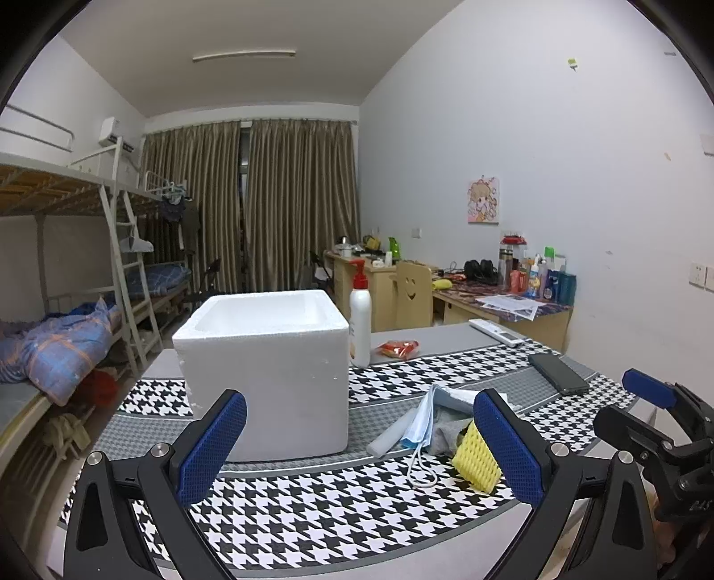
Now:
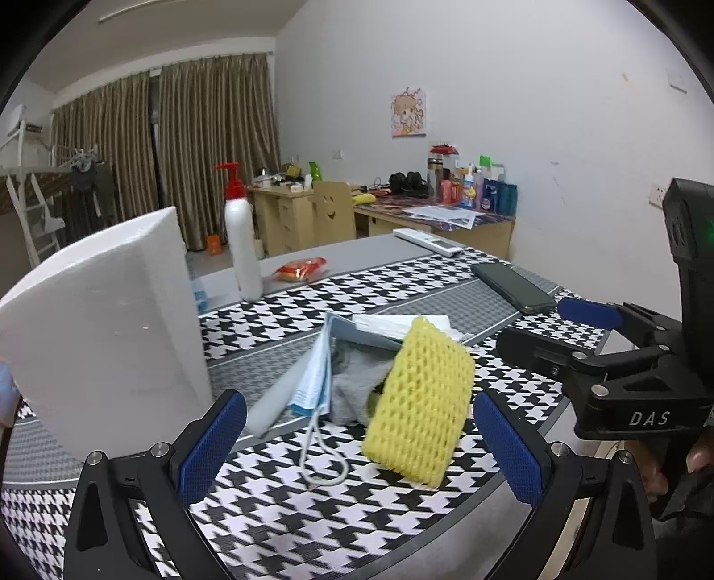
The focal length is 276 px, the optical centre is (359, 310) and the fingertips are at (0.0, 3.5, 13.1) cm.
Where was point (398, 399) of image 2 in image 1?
[475, 436]
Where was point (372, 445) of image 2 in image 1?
[459, 459]
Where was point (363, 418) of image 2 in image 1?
[453, 447]
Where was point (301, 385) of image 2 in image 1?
[411, 428]
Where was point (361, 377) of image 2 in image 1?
[453, 424]
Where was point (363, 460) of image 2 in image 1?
[446, 475]
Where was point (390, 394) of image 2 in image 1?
[471, 433]
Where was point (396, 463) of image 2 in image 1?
[470, 471]
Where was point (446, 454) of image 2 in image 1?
[498, 473]
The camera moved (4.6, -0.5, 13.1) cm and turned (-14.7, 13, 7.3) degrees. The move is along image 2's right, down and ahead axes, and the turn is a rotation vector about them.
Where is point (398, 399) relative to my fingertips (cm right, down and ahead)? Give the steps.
Same point in image 1: (475, 436)
Lens distortion: too large to triangulate
Depth by eye ≈ 15.4 cm
Right of the camera ≈ 2.3 cm
Down from the camera ≈ 5.2 cm
Offset = (right, down, depth) - fingertips = (2.3, 5.2, 15.4) - (0.0, 3.5, 13.1) = (2.3, 1.7, 2.3) cm
Would closing now pinch that exact spot? no
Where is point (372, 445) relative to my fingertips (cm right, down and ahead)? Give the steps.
Same point in image 1: (459, 459)
Lens distortion: too large to triangulate
Depth by eye ≈ 13.8 cm
Right of the camera ≈ 0.7 cm
Down from the camera ≈ 7.4 cm
Offset = (right, down, depth) - fingertips = (0.7, 7.4, 13.8) - (0.0, 3.5, 13.1) = (0.7, 3.9, 0.7) cm
Would closing now pinch that exact spot? no
